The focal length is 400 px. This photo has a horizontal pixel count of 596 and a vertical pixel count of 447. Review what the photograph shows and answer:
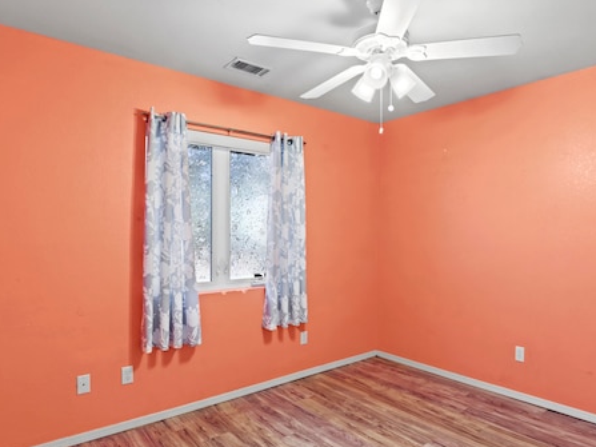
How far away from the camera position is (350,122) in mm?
4095

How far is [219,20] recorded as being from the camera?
7.71 ft

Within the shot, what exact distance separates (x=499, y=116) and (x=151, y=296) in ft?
9.94

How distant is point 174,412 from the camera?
3.01 meters

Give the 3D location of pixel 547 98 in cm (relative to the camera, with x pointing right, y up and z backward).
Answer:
(190, 96, -288)

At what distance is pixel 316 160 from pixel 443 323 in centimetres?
195

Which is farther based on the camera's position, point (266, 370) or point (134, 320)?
point (266, 370)

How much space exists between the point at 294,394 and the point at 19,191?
7.83ft

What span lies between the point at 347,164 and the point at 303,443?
101 inches

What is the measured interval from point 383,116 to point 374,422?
9.43 feet

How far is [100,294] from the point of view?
2.78 meters

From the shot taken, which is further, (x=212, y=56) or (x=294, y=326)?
(x=294, y=326)

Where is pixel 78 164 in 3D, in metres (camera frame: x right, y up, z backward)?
(-1.37, 0.37, -2.74)

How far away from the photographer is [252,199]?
3.55m

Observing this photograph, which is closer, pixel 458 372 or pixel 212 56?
pixel 212 56

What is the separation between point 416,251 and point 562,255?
4.44 ft

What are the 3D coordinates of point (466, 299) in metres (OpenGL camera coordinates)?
(1.51, -0.68, -3.41)

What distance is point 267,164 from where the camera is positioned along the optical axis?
3.58 metres

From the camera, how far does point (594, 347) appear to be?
259cm

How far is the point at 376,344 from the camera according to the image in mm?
4277

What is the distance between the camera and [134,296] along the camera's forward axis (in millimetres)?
2900
